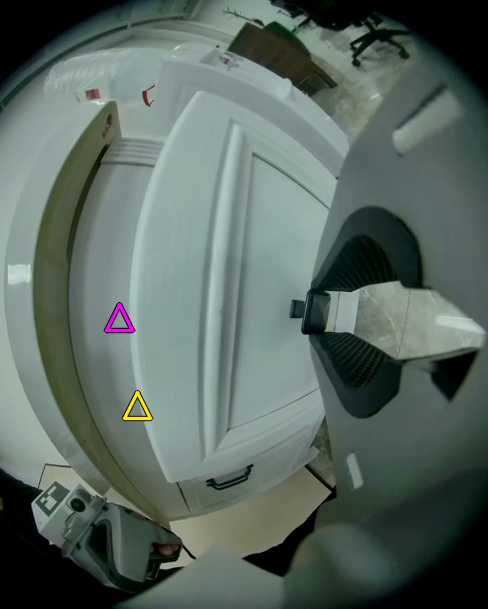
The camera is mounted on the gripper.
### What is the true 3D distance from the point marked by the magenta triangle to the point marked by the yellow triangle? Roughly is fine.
0.11 meters

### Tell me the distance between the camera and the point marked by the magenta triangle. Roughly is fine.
0.12 meters

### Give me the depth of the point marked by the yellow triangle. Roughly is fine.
0.14 meters

